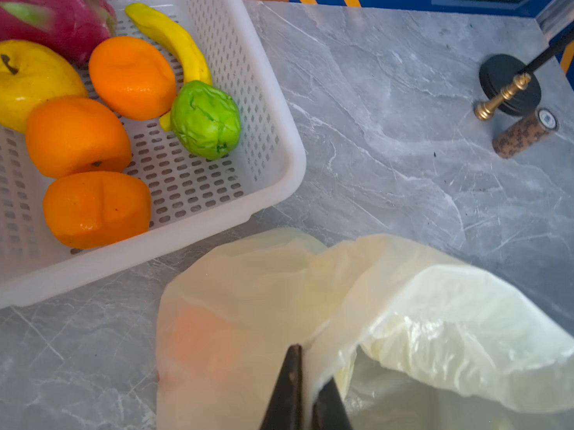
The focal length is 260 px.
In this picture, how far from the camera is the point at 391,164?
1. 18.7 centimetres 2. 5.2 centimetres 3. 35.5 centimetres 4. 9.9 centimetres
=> 3
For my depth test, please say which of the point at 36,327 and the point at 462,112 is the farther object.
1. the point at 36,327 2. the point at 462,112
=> 2
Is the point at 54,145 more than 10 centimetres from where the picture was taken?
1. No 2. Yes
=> 2
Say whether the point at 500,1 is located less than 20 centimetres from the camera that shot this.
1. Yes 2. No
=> 2
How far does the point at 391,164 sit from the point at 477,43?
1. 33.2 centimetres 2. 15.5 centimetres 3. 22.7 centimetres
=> 1
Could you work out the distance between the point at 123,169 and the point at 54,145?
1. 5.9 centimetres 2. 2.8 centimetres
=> 1
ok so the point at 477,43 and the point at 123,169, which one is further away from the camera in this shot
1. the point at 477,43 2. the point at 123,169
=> 1
